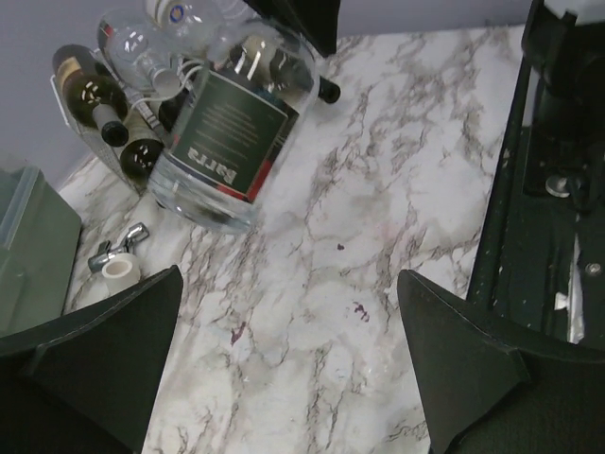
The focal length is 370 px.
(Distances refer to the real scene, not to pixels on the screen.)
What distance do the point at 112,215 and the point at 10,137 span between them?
0.24 metres

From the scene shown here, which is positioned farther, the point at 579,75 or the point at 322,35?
the point at 579,75

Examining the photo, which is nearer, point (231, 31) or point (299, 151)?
point (231, 31)

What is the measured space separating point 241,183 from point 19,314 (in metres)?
0.33

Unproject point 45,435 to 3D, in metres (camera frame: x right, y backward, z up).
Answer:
(-0.052, -0.073, -0.041)

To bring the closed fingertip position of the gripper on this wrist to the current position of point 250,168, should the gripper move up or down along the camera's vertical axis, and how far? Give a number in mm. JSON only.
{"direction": "up", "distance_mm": 66}

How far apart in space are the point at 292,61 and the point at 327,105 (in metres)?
0.34

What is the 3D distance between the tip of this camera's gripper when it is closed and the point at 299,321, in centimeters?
24.7

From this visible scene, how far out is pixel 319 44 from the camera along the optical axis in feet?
0.97

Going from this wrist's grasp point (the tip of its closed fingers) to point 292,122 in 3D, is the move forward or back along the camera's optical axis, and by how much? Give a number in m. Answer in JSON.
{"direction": "forward", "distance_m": 0.135}

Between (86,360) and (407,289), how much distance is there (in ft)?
0.34

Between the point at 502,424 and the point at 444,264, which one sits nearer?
the point at 502,424

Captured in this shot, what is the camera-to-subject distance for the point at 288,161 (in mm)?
538

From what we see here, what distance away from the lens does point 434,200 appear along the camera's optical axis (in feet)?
1.39

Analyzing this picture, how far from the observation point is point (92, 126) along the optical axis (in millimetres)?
489

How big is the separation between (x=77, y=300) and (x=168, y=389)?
213 mm

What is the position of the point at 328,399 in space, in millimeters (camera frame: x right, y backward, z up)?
(21, -331, -151)

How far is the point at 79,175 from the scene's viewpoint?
27.19 inches

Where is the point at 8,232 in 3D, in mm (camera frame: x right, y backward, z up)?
(-350, -430, -1)

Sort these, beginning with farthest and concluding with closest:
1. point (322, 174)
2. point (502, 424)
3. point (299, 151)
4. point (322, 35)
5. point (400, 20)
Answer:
point (400, 20), point (299, 151), point (322, 174), point (322, 35), point (502, 424)

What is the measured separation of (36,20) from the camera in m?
0.63

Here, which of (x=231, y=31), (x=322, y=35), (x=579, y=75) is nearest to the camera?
(x=231, y=31)

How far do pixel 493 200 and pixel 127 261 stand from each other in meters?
0.43

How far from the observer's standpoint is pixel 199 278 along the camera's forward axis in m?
0.46

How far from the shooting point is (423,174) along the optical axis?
1.479ft

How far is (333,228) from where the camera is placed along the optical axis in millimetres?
442

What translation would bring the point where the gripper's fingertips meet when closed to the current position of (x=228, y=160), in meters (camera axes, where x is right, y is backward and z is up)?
(-0.050, -0.122, 0.071)
